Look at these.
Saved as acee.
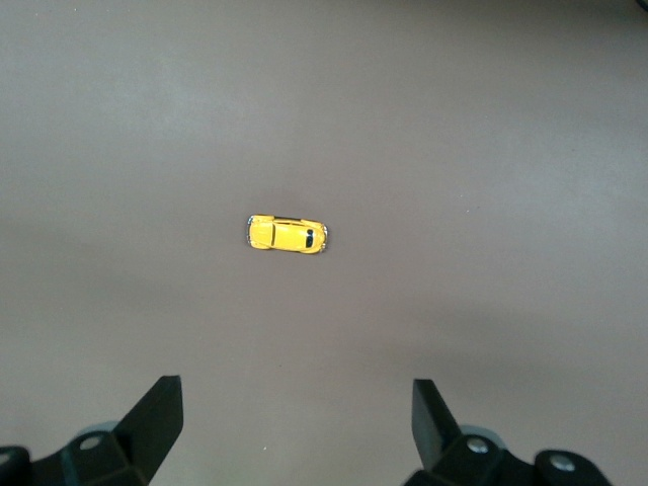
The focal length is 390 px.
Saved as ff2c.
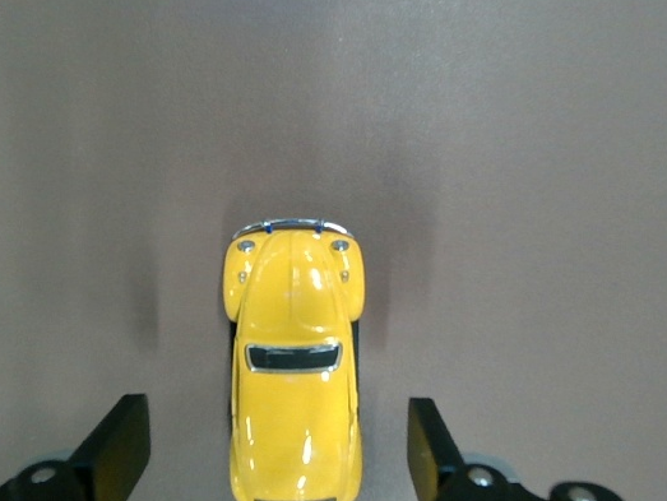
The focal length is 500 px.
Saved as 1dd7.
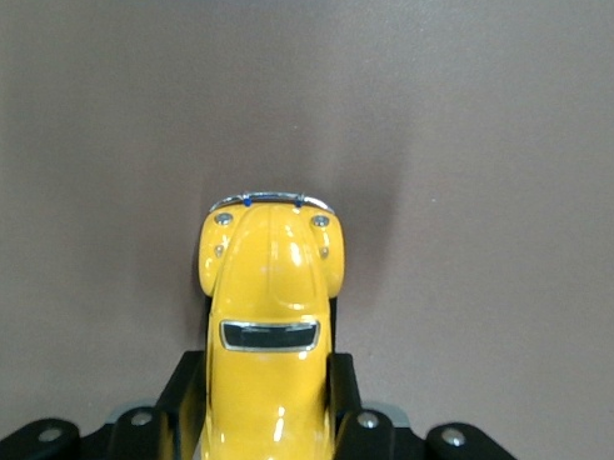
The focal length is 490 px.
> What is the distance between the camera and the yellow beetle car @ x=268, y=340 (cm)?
14.1
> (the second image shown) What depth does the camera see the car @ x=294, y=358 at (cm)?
15.1
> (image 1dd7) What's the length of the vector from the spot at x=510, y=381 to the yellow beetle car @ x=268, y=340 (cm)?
10.1
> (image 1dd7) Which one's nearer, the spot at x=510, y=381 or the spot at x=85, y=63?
spot at x=85, y=63
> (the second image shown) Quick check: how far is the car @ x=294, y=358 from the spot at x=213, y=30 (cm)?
11.6
